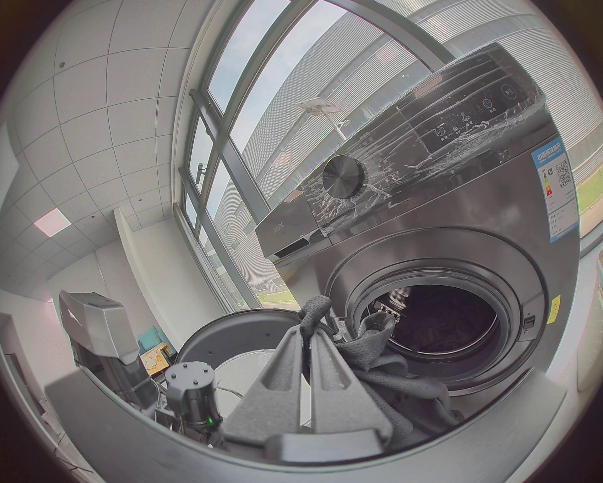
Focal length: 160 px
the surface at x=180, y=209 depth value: 3324 mm.
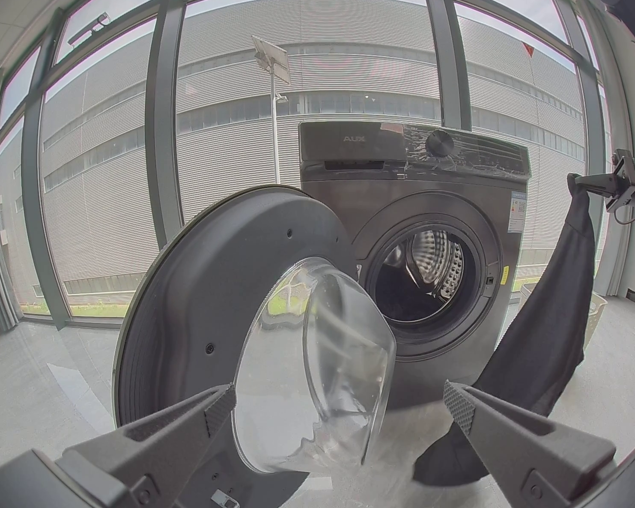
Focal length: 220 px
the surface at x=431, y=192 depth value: 451 mm.
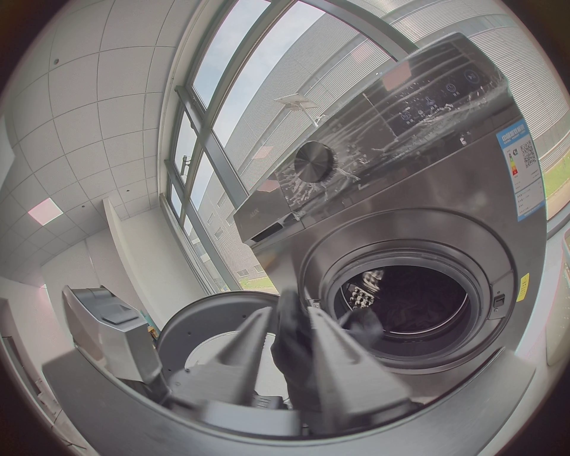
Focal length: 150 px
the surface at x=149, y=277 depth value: 2592 mm.
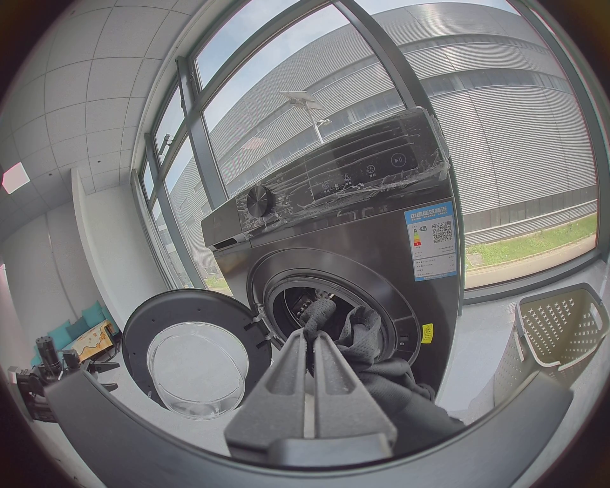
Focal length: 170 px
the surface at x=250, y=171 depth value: 1136 mm.
